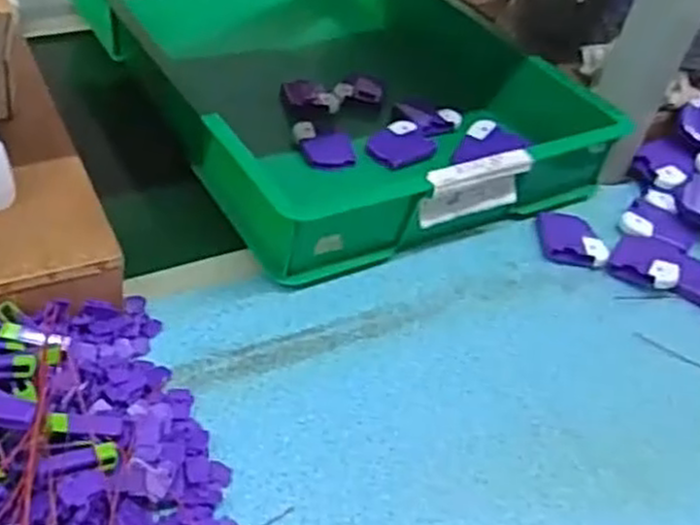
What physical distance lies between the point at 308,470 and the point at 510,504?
128 millimetres

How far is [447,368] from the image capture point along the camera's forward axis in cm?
57.1

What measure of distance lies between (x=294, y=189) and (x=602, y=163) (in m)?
0.321

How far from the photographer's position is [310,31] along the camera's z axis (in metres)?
0.888

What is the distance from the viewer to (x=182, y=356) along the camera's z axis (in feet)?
1.750

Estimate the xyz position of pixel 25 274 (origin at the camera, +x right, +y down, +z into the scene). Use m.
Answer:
(-0.212, 0.008, 0.488)

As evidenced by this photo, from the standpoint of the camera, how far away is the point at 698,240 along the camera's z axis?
2.345ft

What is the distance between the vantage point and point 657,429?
1.864 feet

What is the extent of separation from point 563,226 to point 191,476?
39.4 cm

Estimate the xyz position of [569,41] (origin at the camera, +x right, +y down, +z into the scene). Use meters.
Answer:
(0.220, -0.225, 0.800)

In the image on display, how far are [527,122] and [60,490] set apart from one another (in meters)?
0.553

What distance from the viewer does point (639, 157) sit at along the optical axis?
30.08 inches

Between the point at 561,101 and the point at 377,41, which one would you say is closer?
the point at 561,101

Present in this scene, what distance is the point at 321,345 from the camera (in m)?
0.567

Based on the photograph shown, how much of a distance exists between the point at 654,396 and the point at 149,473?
0.360 m

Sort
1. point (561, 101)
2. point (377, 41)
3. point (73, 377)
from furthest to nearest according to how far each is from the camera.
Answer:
point (377, 41)
point (561, 101)
point (73, 377)

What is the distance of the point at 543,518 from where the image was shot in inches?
19.97

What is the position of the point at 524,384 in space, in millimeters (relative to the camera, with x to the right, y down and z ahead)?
(122, 86, 574)

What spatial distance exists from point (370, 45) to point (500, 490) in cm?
55.1

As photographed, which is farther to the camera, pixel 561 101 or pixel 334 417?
pixel 561 101

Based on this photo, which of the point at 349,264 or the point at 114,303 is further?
the point at 349,264

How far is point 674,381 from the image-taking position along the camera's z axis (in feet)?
1.972

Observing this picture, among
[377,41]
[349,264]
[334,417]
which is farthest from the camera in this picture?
[377,41]
